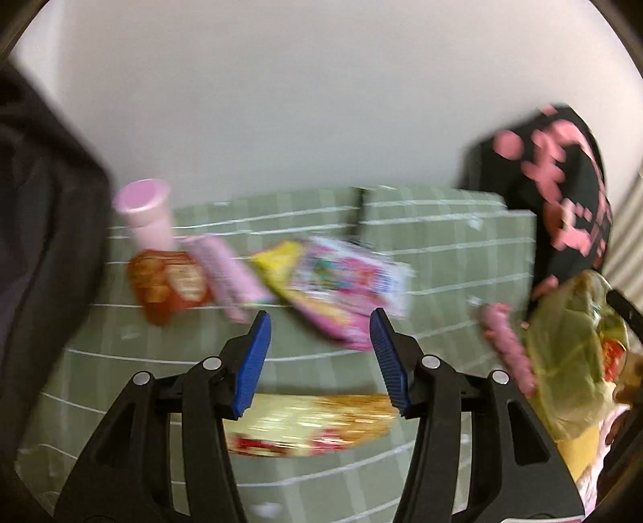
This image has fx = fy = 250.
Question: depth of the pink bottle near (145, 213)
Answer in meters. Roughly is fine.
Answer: I'd estimate 0.17 m.

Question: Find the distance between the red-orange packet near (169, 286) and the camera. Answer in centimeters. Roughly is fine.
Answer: Looks like 17 cm.

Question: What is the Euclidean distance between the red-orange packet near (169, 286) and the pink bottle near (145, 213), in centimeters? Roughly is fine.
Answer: They're about 7 cm apart.

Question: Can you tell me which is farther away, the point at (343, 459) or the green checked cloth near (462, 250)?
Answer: The green checked cloth near (462, 250) is more distant.

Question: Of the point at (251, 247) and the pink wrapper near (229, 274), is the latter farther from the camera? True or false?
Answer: False

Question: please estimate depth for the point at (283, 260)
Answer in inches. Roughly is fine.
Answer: Roughly 9 in.

